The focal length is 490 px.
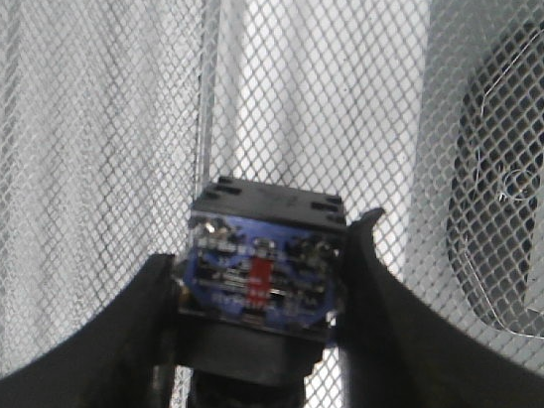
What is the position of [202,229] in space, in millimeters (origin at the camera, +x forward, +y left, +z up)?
(106, 15, -6)

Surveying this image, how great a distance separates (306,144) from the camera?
0.231 meters

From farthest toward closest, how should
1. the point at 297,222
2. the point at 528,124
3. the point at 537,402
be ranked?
the point at 528,124
the point at 297,222
the point at 537,402

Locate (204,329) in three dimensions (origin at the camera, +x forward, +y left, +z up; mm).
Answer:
(109, 15, -27)

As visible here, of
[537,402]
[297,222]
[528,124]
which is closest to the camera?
[537,402]

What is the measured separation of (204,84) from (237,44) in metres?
0.025

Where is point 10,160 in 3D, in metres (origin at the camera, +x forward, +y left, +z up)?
(0.245, 0.133, 0.022)

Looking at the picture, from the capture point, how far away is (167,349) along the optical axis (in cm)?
10.5

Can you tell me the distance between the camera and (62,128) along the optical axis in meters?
0.242

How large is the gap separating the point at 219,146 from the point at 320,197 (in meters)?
0.116

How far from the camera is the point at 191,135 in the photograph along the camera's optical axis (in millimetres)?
237

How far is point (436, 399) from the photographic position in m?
0.066

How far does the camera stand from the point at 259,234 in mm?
105

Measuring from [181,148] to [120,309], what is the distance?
154mm

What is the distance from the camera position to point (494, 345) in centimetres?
23.6

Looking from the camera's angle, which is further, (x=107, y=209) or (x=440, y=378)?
(x=107, y=209)

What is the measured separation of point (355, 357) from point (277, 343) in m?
0.017

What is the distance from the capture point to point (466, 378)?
68mm

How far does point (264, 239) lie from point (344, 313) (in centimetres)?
2.5

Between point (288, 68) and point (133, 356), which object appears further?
point (288, 68)

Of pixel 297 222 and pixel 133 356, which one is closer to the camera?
pixel 133 356

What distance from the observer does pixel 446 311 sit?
0.773 ft

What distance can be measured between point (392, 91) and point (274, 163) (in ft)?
0.210
